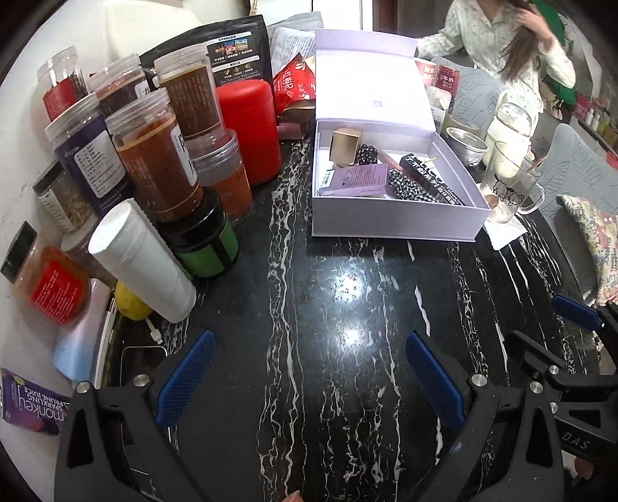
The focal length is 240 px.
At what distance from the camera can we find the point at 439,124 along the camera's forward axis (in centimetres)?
42.4

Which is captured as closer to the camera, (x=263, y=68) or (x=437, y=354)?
(x=437, y=354)

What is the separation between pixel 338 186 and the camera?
0.941 feet

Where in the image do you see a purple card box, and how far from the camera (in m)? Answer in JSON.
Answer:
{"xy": [353, 180], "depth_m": 0.283}

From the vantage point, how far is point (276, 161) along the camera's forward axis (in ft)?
1.110

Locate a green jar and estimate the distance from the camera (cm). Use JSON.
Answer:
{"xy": [208, 243], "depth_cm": 21.4}

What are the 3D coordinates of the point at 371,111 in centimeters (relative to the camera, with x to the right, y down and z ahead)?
(11.3, -26.5, 34.6)

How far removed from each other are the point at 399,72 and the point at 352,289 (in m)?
0.453

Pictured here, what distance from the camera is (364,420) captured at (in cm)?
16.3

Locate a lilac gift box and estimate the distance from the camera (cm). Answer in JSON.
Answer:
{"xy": [394, 224], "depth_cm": 25.3}

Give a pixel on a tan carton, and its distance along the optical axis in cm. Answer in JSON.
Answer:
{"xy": [345, 145], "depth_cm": 29.1}

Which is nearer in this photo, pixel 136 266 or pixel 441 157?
pixel 136 266

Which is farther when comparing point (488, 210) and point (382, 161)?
point (382, 161)

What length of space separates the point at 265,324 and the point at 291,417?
9.1 centimetres

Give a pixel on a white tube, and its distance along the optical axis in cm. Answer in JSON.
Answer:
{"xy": [143, 259], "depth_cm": 15.4}

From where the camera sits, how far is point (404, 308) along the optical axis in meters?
0.220

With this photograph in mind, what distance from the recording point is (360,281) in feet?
0.792

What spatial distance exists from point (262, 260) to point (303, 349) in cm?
11.0

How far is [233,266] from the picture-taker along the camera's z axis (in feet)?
0.854

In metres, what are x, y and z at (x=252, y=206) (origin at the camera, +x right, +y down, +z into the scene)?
(-0.074, -0.075, 0.308)

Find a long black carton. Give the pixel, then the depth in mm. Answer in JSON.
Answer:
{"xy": [433, 182], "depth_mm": 285}

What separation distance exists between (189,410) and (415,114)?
53.9cm

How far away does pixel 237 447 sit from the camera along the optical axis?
15.1 centimetres
